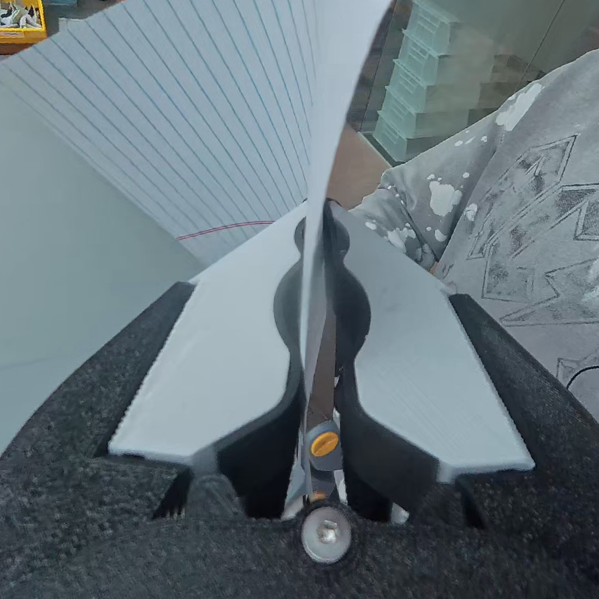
Operator: Find the difference in distance from the camera, the point at x=355, y=188 versus the point at x=160, y=350. Roughly is fine.
Robot: 236 centimeters
Operator: Could you estimate how far the point at x=375, y=512 is from the camera? Roughly is fine.
Robot: 30 centimeters
Operator: How far is the point at x=82, y=221 located from the point at x=62, y=177? Roughly is fine.
Robot: 18 centimeters
Operator: Find the depth of the point at x=82, y=221. Roughly is fine.
Robot: 102 centimeters
Operator: Tell me how far into the scene the point at x=28, y=33 sits, measured from the camera. Roughly is fine.
Robot: 137 centimeters
Operator: How far off is the point at x=62, y=177 from whoever took this picture? Roughly is fine.
Robot: 109 centimeters
Operator: how far away is the point at x=541, y=333 from the camera in this shot
Roughly is fine.
Robot: 33 centimeters
Operator: How far is it from the point at x=541, y=333 over to the point at x=375, y=512? Roughly is fine.
Robot: 18 centimeters
